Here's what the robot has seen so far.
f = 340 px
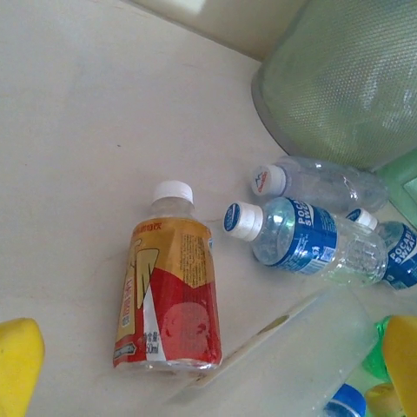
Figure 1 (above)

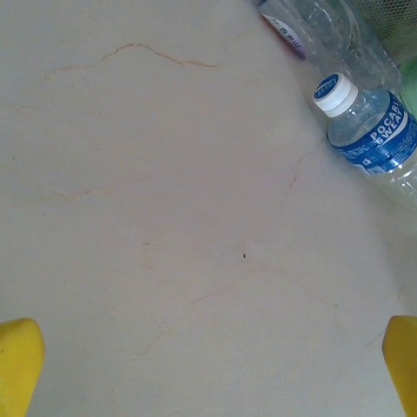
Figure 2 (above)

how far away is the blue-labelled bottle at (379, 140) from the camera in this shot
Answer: 27.4 cm
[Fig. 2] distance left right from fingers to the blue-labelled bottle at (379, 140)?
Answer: Right 13.7 cm
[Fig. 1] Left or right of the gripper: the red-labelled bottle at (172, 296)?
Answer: Left
